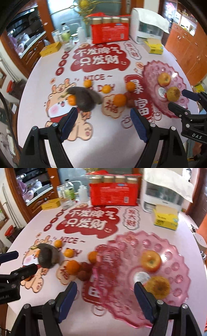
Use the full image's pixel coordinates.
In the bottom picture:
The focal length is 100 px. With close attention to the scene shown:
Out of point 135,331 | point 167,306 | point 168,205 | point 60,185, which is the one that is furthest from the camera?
point 60,185

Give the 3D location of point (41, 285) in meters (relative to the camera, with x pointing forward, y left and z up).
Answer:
(0.263, 0.218, -0.114)

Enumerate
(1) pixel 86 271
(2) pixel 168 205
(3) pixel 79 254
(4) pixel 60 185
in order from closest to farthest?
(1) pixel 86 271, (3) pixel 79 254, (2) pixel 168 205, (4) pixel 60 185

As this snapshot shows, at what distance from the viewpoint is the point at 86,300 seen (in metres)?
0.234

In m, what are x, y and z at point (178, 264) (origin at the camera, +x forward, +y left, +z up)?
(0.220, -0.229, -0.036)

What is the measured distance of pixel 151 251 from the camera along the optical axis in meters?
0.241

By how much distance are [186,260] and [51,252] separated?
52.9cm

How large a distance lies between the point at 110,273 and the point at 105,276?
0.023 meters

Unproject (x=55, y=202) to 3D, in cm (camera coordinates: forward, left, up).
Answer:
(57.4, 36.0, 37.5)

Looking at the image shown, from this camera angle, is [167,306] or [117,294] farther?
[117,294]

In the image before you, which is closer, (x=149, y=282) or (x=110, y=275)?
(x=149, y=282)

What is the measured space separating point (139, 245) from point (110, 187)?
377 mm

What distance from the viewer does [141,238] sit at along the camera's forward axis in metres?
0.284

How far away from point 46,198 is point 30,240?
142.4 centimetres

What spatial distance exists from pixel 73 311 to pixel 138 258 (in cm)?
25.8

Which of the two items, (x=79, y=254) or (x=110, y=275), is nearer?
(x=110, y=275)

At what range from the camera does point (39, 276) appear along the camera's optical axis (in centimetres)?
28.5

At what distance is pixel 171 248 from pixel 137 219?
250 millimetres

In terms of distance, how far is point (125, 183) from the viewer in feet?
1.346

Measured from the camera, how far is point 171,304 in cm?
16.4

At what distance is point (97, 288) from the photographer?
187 mm

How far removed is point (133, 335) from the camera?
0.164 meters

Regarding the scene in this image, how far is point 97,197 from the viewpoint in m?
0.486
